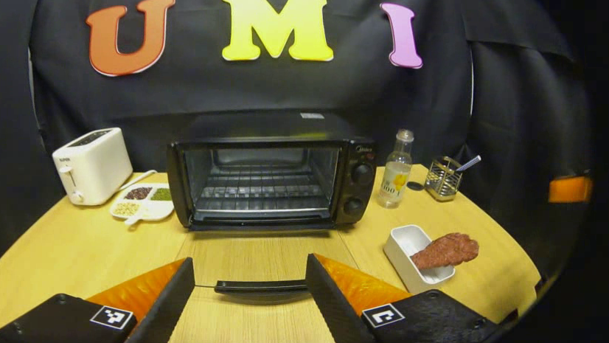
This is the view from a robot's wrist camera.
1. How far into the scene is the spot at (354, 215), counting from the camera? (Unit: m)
0.392m.
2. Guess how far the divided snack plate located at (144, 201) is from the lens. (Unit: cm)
41.6cm.
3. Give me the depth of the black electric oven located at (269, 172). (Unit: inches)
20.6in.
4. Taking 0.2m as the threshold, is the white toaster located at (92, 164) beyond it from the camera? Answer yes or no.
Yes.
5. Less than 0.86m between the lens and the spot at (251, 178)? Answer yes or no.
Yes.
